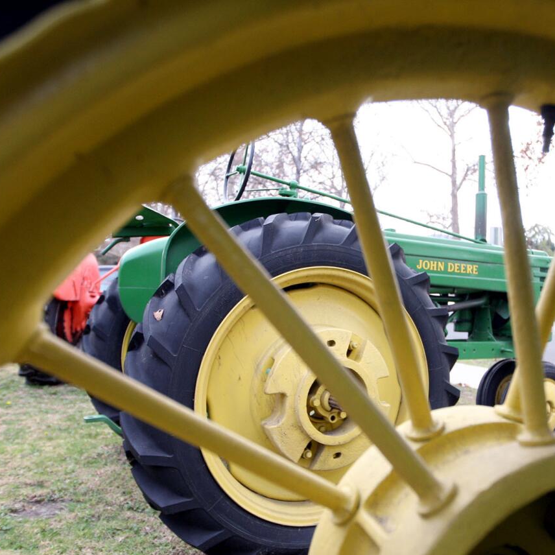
distance the black rubber tire near (x=181, y=367) and the john deere tractor near (x=266, y=371)

1.2 ft

how far past the spot at pixel (x=218, y=111) is the john deere tractor near (x=266, y=371), depth-wise

5.3 ft

please estimate depth for the black rubber tire near (x=181, y=367)

9.1 ft

Range to the spot at pixel (x=70, y=207)?

4.4 ft

Which is nearer in depth, the spot at pixel (x=232, y=393) or the spot at pixel (x=205, y=107)?

the spot at pixel (x=205, y=107)

What's the 3D distance the spot at pixel (x=232, y=393) to the spot at pixel (x=70, y=207)?

5.7 ft

